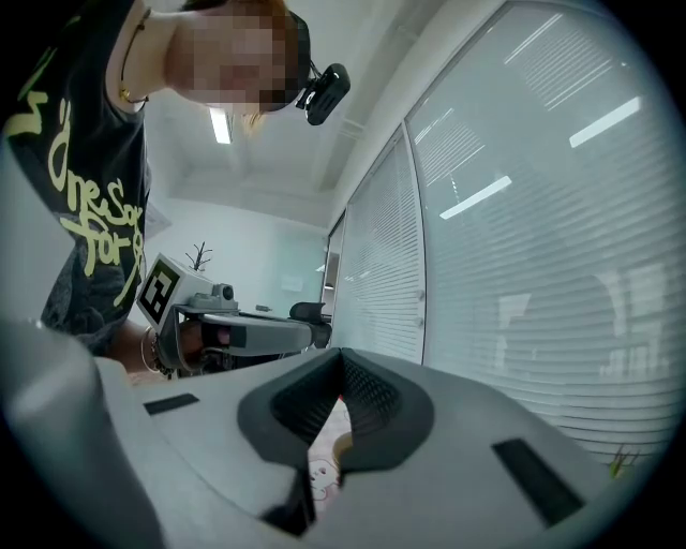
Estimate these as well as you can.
In this picture, how far from the camera is the point at (471,195)?

0.409 metres

Find the real distance, not the image one, between the point at (368,204) and the point at (471,195).

0.892 metres

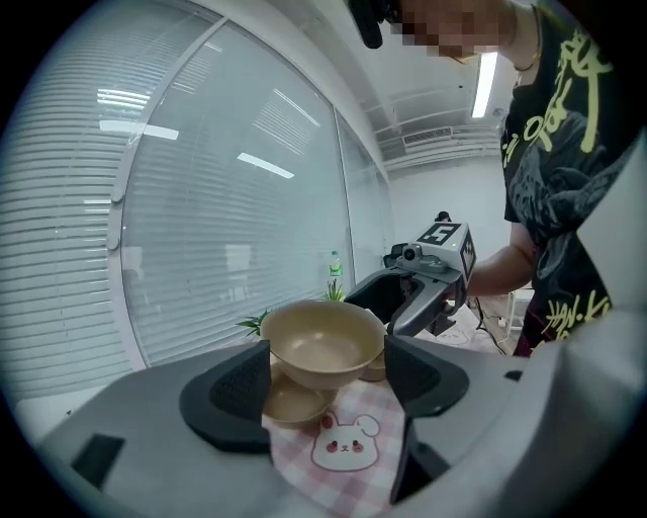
In this picture, how far from the camera is the point at (348,271)?

1.031 metres

Find the real distance, not the image one, between the point at (370,152) and the point at (450,198).

1.955 metres

